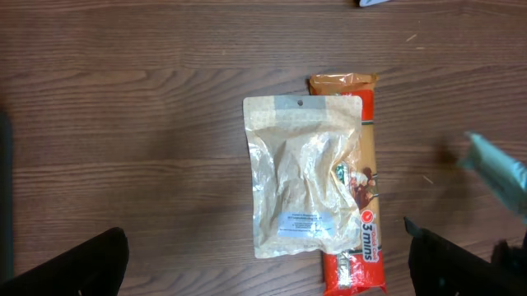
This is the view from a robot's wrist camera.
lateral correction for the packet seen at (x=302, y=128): right
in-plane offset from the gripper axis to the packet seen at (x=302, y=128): right 5.2 cm, down 6.6 cm
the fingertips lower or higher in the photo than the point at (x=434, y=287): higher
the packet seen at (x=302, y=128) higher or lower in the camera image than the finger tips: higher
